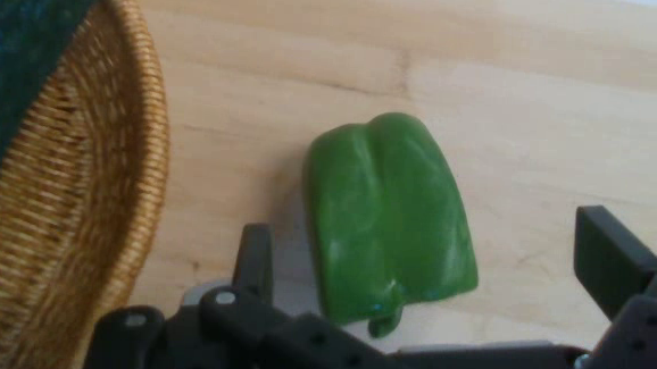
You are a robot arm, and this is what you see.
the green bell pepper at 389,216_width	5.7 cm.
